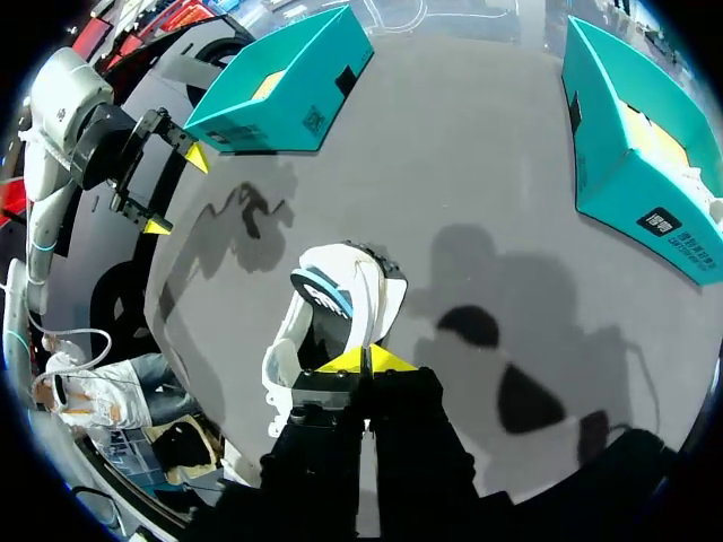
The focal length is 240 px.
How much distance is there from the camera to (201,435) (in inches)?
39.63

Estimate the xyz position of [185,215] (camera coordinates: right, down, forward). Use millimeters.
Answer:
(-517, -130, 534)

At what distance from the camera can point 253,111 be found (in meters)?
0.274

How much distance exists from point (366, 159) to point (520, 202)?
21.9 cm

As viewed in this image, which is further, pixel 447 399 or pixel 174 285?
pixel 174 285

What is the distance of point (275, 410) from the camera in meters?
0.310

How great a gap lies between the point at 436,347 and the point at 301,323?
0.152 meters

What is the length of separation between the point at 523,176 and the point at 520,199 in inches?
1.32

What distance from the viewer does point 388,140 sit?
323 millimetres

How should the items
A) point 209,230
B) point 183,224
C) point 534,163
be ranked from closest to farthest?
1. point 534,163
2. point 209,230
3. point 183,224

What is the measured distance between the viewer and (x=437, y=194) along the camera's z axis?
28.1 cm

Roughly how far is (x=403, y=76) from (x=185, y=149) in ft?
1.230

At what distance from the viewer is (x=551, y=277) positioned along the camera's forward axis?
211 millimetres

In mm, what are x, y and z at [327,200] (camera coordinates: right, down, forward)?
(-59, -88, 342)

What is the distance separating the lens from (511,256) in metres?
0.235

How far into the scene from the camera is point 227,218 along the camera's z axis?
1.424 ft

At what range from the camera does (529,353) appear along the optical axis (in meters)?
0.206

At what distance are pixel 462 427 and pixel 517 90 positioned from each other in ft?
1.605

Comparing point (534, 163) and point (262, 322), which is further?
point (262, 322)

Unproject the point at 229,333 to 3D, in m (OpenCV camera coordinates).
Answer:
(-0.250, 0.134, 0.373)

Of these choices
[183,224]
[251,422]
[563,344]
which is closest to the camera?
[563,344]

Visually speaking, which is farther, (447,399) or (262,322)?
(262,322)

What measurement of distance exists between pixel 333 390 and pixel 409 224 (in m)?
0.242
